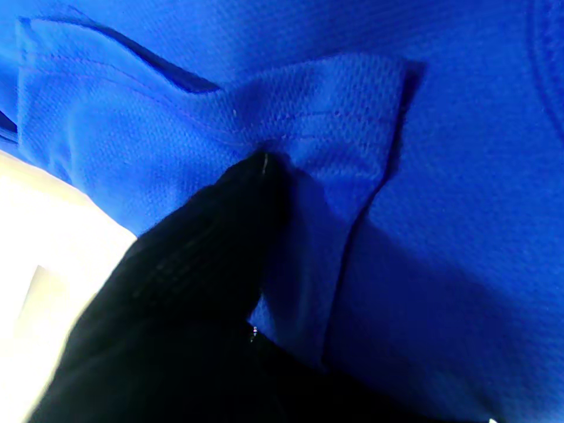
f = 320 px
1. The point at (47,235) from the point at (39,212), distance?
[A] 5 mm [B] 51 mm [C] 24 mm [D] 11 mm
[C]
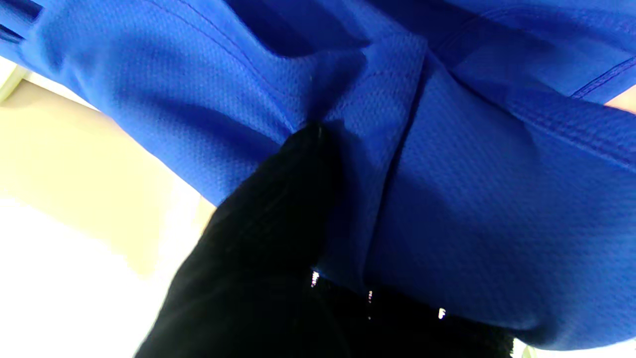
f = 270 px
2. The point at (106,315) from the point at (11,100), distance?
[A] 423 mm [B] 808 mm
[A]
